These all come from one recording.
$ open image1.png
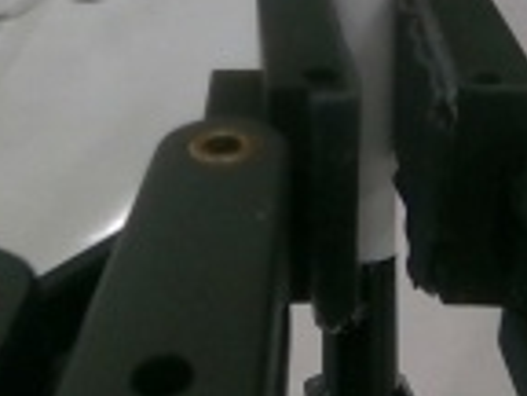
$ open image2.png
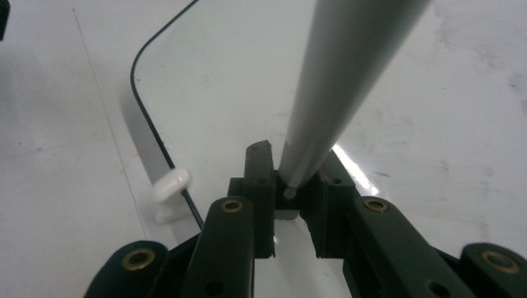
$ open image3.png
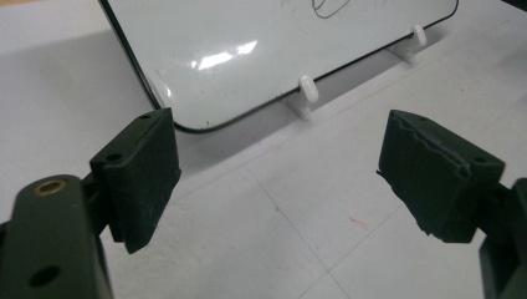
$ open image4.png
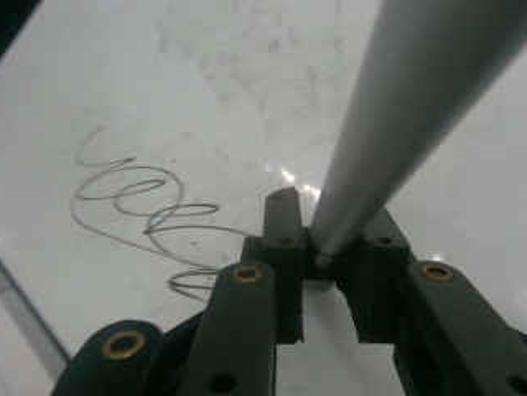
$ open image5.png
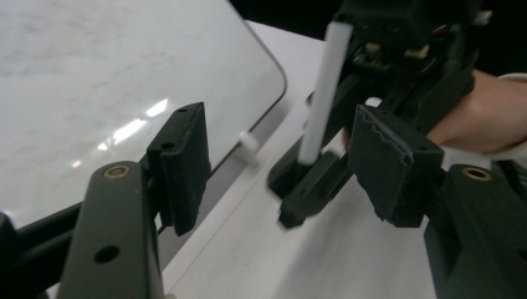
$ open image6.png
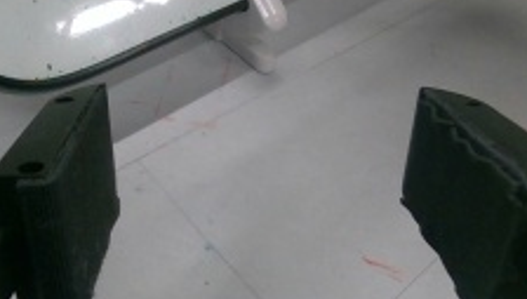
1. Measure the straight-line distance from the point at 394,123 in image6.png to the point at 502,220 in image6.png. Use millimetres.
approx. 138 mm
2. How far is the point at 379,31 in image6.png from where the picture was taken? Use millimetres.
approx. 258 mm
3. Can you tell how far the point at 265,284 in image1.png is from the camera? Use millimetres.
approx. 64 mm
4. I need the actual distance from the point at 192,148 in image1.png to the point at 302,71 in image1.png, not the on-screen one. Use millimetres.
approx. 16 mm
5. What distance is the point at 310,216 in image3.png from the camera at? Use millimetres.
approx. 186 mm
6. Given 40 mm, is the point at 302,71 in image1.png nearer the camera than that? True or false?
false
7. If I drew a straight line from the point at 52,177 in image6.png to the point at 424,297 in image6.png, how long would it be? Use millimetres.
approx. 132 mm
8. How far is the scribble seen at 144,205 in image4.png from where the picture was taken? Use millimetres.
approx. 163 mm
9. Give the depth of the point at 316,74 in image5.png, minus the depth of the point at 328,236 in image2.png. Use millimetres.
333 mm
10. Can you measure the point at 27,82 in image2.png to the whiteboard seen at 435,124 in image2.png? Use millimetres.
approx. 268 mm
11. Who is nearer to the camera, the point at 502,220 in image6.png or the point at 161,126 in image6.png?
the point at 502,220 in image6.png
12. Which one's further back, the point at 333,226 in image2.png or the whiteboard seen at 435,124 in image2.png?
the whiteboard seen at 435,124 in image2.png
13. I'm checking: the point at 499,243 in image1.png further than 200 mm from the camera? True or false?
false
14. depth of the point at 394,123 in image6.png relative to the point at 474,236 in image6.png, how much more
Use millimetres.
approx. 128 mm
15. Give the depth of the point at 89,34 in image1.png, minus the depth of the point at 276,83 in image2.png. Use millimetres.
64 mm
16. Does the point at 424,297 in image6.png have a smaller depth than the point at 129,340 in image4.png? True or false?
false
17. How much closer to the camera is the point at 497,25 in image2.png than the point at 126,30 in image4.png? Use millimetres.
98 mm
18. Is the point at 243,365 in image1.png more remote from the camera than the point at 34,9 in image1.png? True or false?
false
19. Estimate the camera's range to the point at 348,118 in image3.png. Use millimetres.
approx. 247 mm
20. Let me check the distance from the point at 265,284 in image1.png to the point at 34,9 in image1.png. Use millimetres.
approx. 158 mm
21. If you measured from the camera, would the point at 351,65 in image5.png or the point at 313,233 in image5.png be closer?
the point at 351,65 in image5.png
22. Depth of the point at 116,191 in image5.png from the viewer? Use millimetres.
approx. 69 mm
